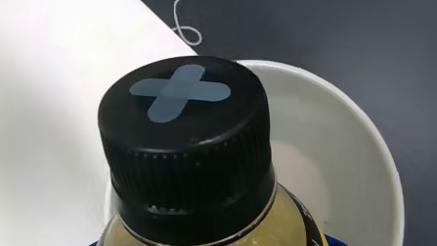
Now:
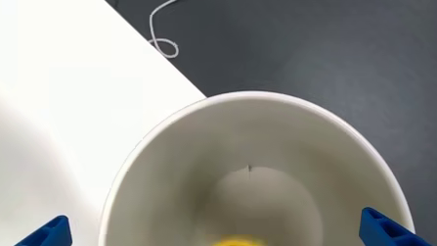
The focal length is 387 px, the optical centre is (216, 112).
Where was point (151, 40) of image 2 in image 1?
[174, 28]
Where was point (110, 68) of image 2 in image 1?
[130, 48]
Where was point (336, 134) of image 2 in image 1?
[333, 98]
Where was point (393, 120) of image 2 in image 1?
[419, 106]
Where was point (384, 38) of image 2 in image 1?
[411, 23]
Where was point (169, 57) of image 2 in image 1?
[192, 44]
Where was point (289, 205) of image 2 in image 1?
[300, 179]
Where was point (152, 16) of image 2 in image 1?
[175, 4]
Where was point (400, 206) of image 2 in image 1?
[392, 164]
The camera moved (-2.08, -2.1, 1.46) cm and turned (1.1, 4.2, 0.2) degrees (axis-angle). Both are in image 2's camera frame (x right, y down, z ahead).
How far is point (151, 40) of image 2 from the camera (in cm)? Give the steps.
Match in image 1: (174, 28)
Lens distortion: small
Without the rotation = (174, 28) rotated by (-1.1, -4.2, -0.2) degrees = (145, 35)
Disparity in x = 145 - 151 = -6 px, too small to triangulate
Depth by eye ≈ 140.8 cm
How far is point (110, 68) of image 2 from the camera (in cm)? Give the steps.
Match in image 1: (130, 48)
Lens distortion: small
Without the rotation = (130, 48) rotated by (-1.1, -4.2, -0.2) degrees = (100, 55)
Disparity in y = 55 - 68 = -13 px
Pixels from centre = 55 - 112 = -57 px
Depth = (focal length × move down - pixels from centre × move ahead) / disparity = (387 × (-2.1) - (-57) × 1.46) / (-13) = (-812.7 - (-83.22)) / (-13) = -729.48 / (-13) = 56.1 cm
